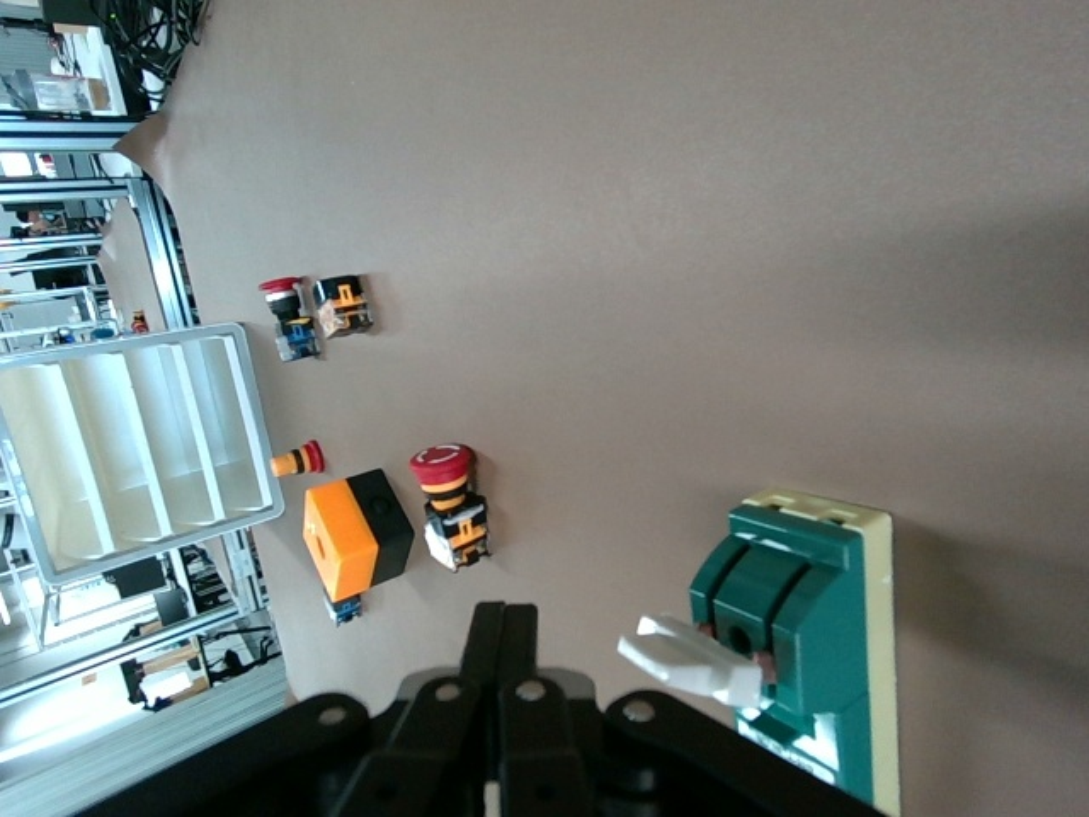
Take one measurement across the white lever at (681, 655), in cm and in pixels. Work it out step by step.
Physical size ≈ 3.8 cm
Edge pixels: (634, 635), (763, 691)
Size in pixels = √((763 − 634)² + (691 − 635)²) = 141 px
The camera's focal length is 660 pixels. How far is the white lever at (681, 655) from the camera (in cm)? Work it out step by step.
Distance from the camera = focal length × physical size ÷ size in pixels = 660 × 3.8 ÷ 141 = 17.8 cm
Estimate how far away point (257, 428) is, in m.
0.92
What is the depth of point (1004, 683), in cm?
18.2
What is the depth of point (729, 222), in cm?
21.9
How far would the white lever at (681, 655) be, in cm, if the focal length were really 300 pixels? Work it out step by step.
Distance from the camera = focal length × physical size ÷ size in pixels = 300 × 3.8 ÷ 141 = 8.1 cm
